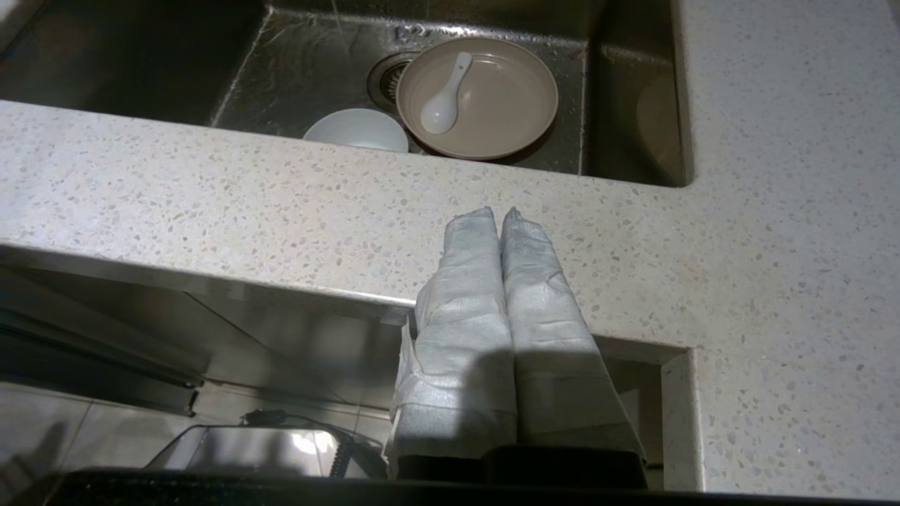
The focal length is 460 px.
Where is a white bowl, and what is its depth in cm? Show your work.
Pixel: (354, 127)
Edges: (316, 122), (404, 133)
Size in pixels = sqrt((404 - 316)**2 + (133 - 122)**2) = 89 px
Physical size ~ 10.7 cm
Depth = focal length * physical size / size in pixels = 460 * 10.7 / 89 = 55.3 cm
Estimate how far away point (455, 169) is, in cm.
29.4
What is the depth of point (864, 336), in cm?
24.8
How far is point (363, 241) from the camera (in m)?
0.272
